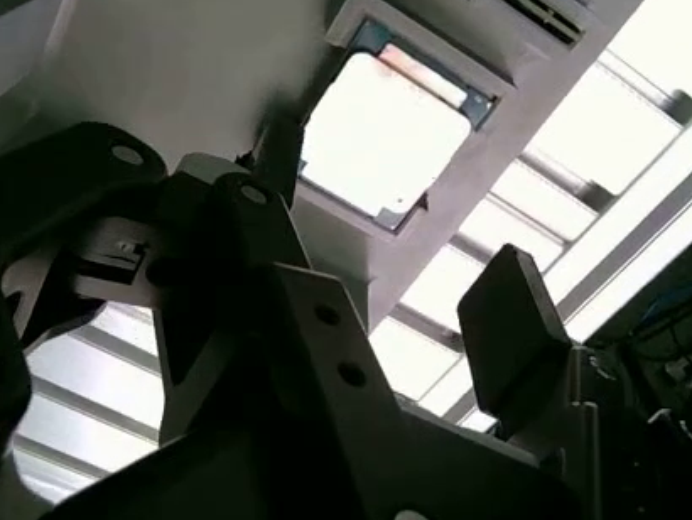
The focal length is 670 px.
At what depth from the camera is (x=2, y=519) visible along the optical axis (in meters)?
0.064

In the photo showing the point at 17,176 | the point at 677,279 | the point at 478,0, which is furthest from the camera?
the point at 677,279

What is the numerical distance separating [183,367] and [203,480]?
0.041m

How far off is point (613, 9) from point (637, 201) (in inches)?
2.85

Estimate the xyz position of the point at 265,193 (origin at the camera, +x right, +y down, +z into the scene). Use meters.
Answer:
(-0.014, -0.012, 0.118)

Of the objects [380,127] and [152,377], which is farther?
[152,377]

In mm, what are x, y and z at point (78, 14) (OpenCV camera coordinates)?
(-80, -73, 198)

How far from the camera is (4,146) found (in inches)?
8.72

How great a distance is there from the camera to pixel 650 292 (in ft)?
4.149

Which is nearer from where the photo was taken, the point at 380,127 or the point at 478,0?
the point at 478,0

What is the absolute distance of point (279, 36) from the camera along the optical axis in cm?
20.0

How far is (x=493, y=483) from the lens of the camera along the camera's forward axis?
0.084 metres

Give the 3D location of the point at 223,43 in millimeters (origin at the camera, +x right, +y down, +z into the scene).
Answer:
(-37, -66, 202)

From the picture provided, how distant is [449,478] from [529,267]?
3.22 inches

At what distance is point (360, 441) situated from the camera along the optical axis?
0.073m

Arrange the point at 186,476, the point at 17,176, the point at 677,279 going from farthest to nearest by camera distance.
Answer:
the point at 677,279, the point at 17,176, the point at 186,476

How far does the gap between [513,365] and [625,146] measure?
12.6 cm

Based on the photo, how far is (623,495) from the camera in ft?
0.285

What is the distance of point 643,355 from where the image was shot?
1.261 metres

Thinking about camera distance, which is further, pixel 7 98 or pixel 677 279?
pixel 677 279

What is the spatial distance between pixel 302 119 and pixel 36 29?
0.264 ft

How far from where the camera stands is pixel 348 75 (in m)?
0.191
